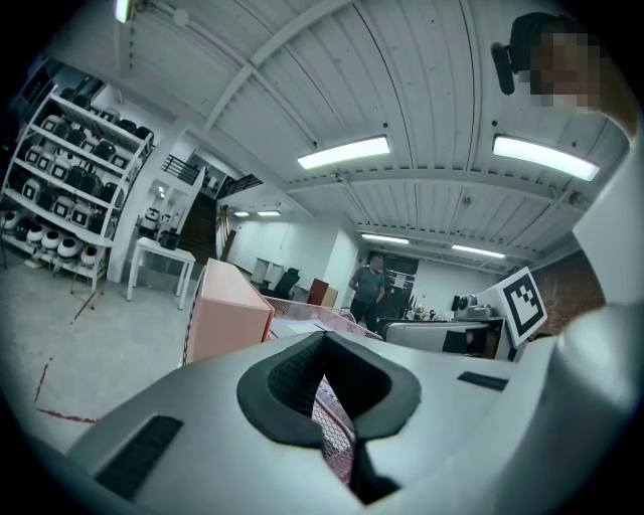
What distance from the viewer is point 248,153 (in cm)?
237.2

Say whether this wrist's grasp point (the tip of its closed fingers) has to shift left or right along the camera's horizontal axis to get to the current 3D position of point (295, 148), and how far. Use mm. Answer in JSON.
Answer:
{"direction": "left", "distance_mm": 455}

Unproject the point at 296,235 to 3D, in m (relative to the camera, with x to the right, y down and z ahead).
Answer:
(-0.776, -0.617, 4.303)

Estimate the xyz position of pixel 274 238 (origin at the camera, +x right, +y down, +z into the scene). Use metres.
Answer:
(-1.566, -0.587, 4.695)

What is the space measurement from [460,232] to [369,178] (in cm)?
248.8

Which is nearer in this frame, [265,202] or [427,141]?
[427,141]

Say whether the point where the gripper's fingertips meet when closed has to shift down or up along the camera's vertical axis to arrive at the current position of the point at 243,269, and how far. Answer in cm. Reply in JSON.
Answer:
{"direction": "down", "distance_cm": 37.3}

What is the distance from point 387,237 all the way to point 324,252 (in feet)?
5.24

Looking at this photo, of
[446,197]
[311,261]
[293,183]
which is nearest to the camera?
[446,197]

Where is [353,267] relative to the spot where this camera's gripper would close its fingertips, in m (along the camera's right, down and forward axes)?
(0.926, 0.250, 4.494)

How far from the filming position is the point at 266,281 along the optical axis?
340.5 centimetres

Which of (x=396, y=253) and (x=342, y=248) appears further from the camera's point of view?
(x=396, y=253)

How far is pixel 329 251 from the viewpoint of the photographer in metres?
3.67

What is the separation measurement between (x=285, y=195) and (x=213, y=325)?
3.64 m

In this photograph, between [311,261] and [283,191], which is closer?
[283,191]

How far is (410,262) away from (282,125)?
4.83 meters

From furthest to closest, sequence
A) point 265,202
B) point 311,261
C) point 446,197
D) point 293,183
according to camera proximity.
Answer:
1. point 265,202
2. point 311,261
3. point 293,183
4. point 446,197

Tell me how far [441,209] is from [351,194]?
5.606ft

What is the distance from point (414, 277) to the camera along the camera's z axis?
172.73 inches

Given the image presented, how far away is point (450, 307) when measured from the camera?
369.8 centimetres

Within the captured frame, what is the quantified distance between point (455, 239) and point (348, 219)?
2681 mm

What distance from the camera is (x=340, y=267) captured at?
4.03 metres

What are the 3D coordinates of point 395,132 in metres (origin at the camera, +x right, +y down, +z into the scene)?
(0.831, -1.435, 1.350)

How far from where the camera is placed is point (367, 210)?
11.053ft

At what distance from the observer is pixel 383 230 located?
148.90 inches

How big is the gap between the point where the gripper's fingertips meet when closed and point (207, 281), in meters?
0.13

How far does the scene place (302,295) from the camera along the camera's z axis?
3.35 meters
